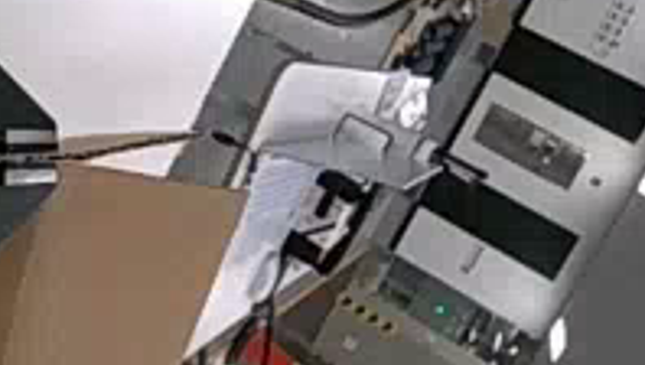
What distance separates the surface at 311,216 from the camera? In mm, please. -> 1453 millimeters.
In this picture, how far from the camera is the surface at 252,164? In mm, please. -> 1091 millimeters.
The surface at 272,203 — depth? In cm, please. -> 126.0 centimeters.
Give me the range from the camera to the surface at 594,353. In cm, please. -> 727.7 centimeters.
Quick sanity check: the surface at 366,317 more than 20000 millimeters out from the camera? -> No.
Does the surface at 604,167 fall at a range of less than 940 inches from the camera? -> Yes.
